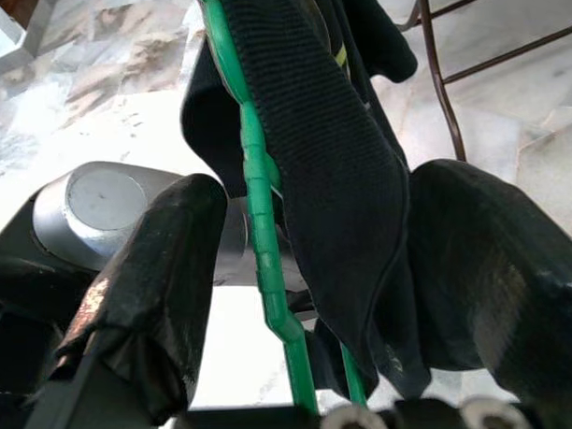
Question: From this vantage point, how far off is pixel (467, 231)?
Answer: Roughly 7.5 centimeters.

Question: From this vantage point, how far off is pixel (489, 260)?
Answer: Roughly 6.8 centimeters.

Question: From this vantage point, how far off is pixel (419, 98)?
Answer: Roughly 88.6 centimeters.

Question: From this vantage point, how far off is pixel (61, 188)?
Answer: Roughly 25.0 centimeters.

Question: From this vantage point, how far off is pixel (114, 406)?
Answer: Roughly 6.5 centimeters.

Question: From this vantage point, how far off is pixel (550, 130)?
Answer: Roughly 79.3 centimeters.

